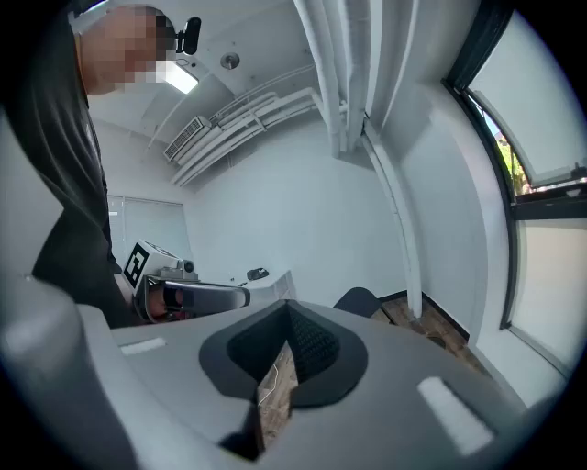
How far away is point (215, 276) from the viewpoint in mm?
2434

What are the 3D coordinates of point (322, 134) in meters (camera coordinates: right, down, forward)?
(0.480, -1.442, 1.761)

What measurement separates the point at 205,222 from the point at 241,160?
1391 millimetres

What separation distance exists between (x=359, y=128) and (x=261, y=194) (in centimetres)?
155.3

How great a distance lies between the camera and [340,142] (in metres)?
1.42

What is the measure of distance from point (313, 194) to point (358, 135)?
898 mm

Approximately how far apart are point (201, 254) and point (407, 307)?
347.6cm

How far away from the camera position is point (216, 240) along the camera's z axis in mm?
2408

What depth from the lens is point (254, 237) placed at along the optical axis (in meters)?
2.12

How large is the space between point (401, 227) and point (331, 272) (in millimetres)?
990

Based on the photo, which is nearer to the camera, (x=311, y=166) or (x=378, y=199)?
(x=378, y=199)

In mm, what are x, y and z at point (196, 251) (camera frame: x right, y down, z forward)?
(-1950, 387, 2584)

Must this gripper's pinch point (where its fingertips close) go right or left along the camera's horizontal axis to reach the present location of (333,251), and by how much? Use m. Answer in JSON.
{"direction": "right", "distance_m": 0.571}

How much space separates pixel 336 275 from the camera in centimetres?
171.8

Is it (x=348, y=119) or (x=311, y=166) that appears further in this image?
(x=311, y=166)

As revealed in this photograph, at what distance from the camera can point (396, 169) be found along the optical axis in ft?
3.94

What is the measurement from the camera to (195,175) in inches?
89.90

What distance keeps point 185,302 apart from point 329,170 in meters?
1.97

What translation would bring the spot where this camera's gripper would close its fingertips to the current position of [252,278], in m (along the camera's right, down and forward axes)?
(-0.516, 0.597, 1.764)

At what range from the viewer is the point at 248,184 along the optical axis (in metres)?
2.17

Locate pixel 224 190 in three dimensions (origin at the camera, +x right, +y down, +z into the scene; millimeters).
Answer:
(-1203, -776, 2356)

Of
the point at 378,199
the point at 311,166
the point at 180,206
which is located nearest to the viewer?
the point at 378,199

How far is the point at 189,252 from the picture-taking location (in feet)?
7.52

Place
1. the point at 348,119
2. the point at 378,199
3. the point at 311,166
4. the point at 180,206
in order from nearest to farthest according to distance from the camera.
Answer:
the point at 348,119
the point at 378,199
the point at 311,166
the point at 180,206

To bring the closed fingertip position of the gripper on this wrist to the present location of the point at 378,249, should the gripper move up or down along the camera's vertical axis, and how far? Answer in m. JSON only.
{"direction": "down", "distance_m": 0.153}

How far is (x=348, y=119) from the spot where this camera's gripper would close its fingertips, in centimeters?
156.7

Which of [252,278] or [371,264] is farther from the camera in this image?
[252,278]
